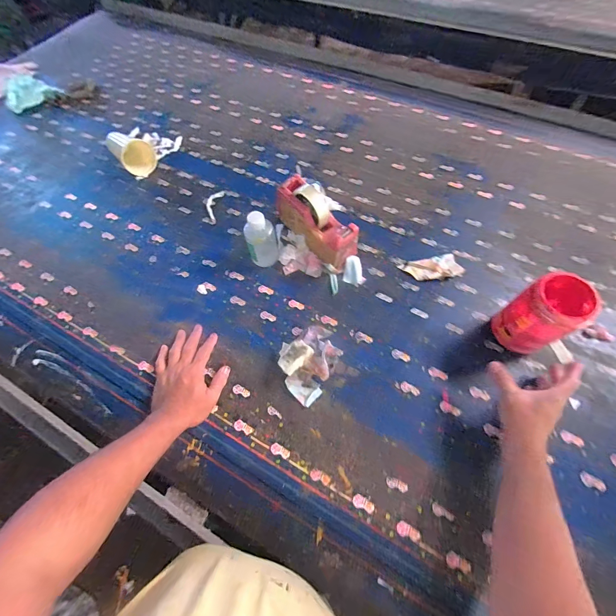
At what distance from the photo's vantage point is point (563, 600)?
0.327 m

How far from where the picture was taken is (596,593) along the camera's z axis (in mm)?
442

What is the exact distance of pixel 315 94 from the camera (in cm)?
101.5

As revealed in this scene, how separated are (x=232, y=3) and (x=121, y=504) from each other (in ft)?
8.173

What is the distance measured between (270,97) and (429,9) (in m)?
1.027

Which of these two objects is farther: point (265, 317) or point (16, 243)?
point (16, 243)

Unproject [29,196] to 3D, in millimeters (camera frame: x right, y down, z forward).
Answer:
(-771, -308, 854)

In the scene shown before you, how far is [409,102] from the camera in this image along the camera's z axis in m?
0.976

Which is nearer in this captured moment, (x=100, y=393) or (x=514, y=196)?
(x=100, y=393)

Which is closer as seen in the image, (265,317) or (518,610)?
(518,610)

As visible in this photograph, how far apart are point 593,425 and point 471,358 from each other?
0.219 m

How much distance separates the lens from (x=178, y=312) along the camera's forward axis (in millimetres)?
647

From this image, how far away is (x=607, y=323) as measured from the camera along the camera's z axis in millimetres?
610

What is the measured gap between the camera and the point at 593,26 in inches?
48.42

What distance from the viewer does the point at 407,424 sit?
53.7 centimetres

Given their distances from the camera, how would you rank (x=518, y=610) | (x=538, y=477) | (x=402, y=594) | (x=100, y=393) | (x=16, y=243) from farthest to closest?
(x=16, y=243)
(x=100, y=393)
(x=402, y=594)
(x=538, y=477)
(x=518, y=610)

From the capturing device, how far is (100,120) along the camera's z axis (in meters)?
1.018

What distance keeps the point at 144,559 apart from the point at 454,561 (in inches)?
18.28

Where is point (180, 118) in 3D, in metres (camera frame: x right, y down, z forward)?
(-0.407, -0.605, 0.986)

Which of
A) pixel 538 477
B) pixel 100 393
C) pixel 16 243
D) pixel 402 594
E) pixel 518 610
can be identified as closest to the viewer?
pixel 518 610

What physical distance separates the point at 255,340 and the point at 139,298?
27.9 cm

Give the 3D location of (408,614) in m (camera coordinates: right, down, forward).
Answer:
(0.139, 0.426, 0.429)

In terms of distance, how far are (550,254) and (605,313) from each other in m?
0.161
